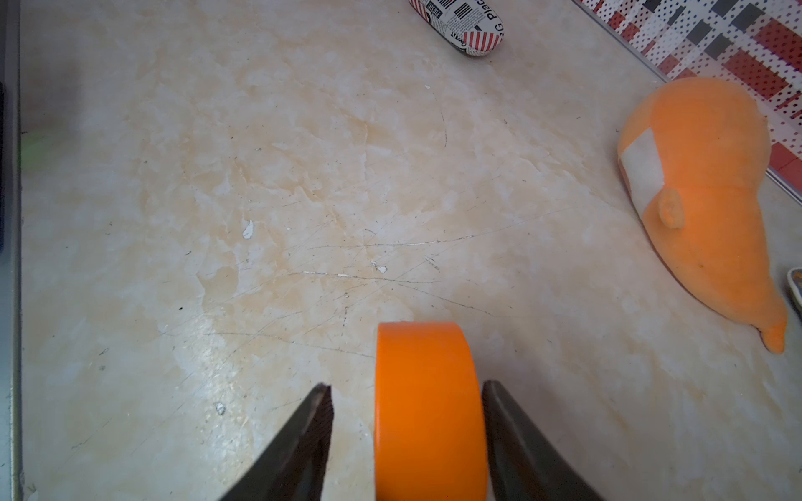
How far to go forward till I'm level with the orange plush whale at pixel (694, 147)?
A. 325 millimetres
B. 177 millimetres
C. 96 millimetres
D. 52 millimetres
B.
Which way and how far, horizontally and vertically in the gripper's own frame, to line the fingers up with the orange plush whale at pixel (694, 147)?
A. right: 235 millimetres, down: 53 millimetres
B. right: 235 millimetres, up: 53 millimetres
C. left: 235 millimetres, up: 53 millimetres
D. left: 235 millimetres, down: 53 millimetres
B.
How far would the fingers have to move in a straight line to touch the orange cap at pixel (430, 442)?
17 millimetres.
